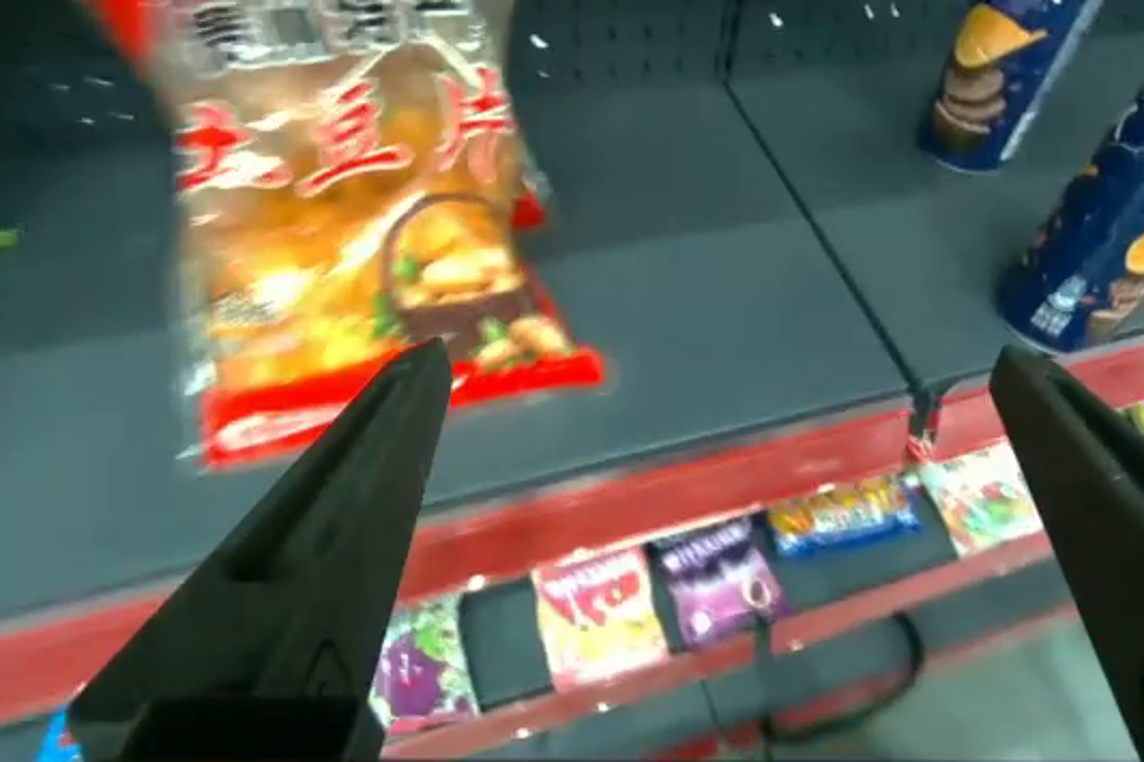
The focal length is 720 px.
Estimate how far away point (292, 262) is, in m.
0.300
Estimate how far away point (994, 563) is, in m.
0.794
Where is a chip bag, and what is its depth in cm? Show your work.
Location: (355, 237)
Edge pixels: (180, 236), (530, 156)
Apparent span = √((530 - 180)² + (236 - 156)²) = 359 px
True span ≈ 15.3 cm
Distance = focal length · true span / apparent span = 720 · 15.3 / 359 = 30.7 cm
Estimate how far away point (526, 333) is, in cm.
32.8
